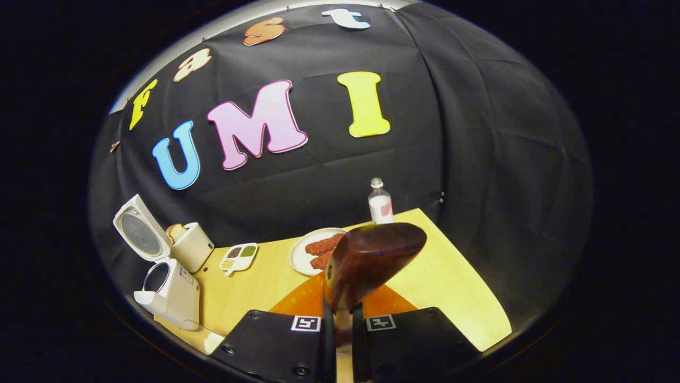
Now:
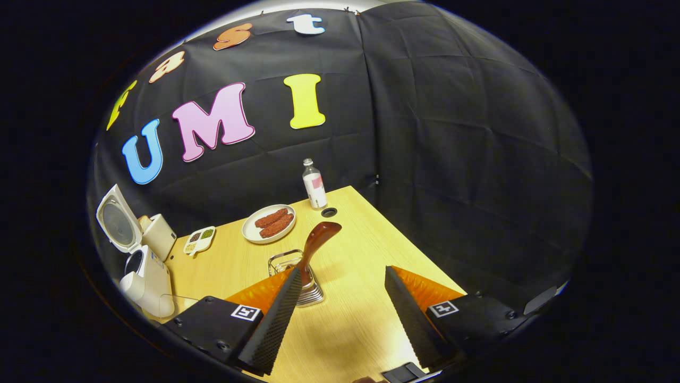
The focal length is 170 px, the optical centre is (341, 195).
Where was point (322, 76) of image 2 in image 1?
[382, 75]
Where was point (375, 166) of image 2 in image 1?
[441, 183]
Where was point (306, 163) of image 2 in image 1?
[374, 184]
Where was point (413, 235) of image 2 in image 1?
[472, 262]
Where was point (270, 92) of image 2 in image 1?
[322, 92]
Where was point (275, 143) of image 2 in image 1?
[332, 153]
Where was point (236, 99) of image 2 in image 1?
[282, 99]
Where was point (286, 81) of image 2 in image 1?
[340, 79]
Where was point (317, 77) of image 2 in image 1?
[377, 76]
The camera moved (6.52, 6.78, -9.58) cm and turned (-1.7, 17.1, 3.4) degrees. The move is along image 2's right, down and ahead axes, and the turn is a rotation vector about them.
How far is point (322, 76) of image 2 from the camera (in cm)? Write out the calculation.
Match in image 1: (382, 75)
Lens distortion: too large to triangulate
Depth ≈ 60.6 cm
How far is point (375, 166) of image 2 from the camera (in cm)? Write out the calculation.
Match in image 1: (441, 183)
Lens distortion: too large to triangulate
Depth ≈ 94.6 cm
